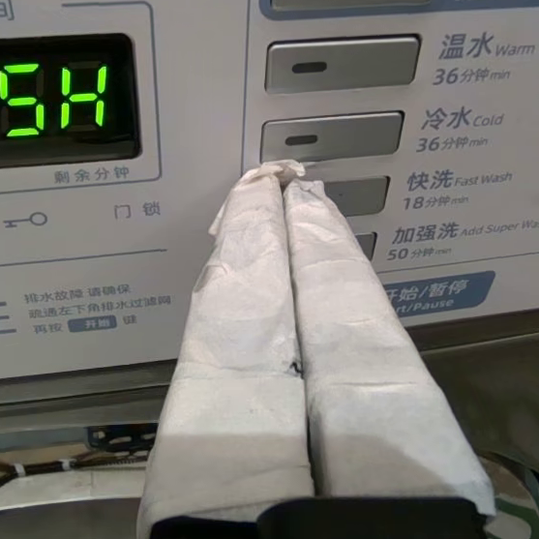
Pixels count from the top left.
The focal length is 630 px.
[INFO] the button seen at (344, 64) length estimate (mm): 25
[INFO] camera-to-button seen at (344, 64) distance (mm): 105
